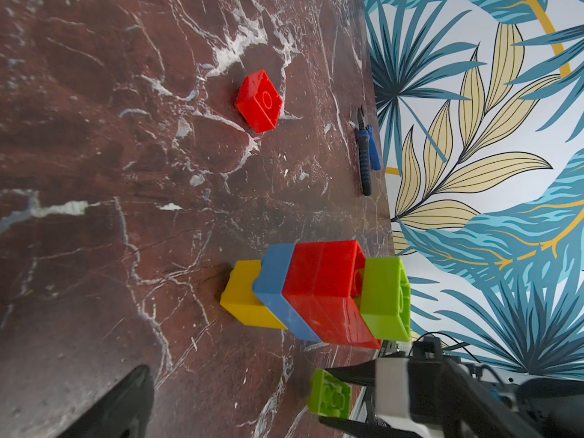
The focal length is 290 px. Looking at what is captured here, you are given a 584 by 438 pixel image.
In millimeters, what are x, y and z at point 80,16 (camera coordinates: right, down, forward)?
(-102, -92, 137)

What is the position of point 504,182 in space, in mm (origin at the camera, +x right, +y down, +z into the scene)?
(484, -78, 646)

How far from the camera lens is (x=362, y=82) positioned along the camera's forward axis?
1.986ft

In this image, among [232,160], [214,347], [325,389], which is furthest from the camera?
[325,389]

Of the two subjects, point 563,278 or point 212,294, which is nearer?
point 212,294

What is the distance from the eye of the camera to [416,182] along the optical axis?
29.00 inches

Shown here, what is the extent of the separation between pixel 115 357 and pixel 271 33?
0.960 ft

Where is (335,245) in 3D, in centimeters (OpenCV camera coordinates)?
(2.4, 1.4, 16.1)

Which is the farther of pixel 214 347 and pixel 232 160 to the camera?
pixel 232 160

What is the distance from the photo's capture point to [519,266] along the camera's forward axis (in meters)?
0.661

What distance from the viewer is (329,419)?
0.249m

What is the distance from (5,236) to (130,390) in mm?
78

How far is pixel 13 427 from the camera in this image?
108 mm

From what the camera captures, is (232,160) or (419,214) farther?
(419,214)

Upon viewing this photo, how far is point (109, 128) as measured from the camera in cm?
14.5

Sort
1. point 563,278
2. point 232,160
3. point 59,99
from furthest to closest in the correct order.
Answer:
point 563,278, point 232,160, point 59,99

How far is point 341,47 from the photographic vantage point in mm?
499

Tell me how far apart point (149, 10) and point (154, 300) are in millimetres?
159

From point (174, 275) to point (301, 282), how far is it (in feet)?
0.248

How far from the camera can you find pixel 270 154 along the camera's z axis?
10.71 inches

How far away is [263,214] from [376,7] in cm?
72.0

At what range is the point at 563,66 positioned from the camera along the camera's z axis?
0.565 meters

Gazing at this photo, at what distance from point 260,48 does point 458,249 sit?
67.1cm
